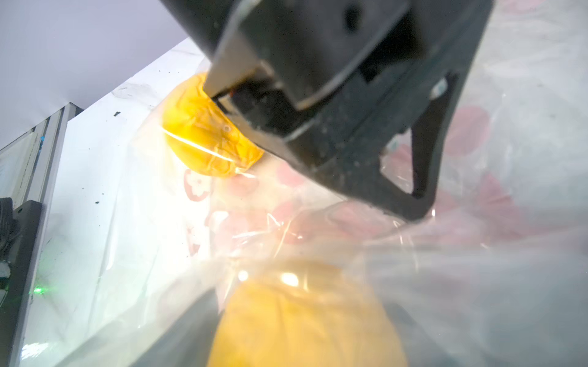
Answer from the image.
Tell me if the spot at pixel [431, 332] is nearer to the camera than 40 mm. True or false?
false
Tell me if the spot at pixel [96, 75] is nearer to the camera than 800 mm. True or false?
true
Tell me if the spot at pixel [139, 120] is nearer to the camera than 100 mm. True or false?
false
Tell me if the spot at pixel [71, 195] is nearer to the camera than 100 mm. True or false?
false
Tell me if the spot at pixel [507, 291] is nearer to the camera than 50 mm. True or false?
false
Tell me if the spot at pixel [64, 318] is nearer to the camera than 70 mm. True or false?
false
